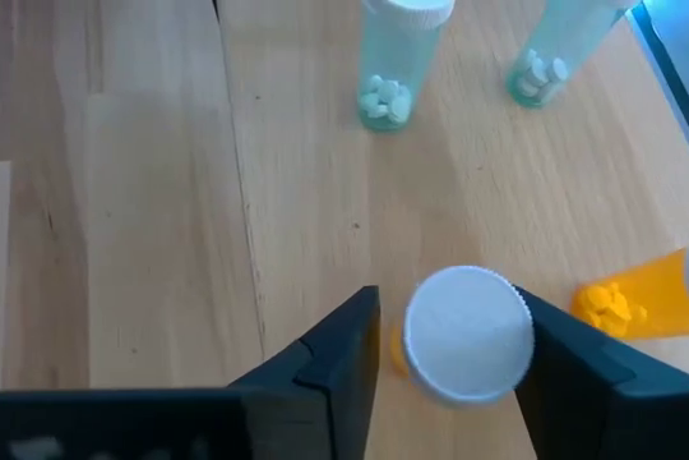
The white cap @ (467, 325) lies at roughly 0.08 metres from the camera.
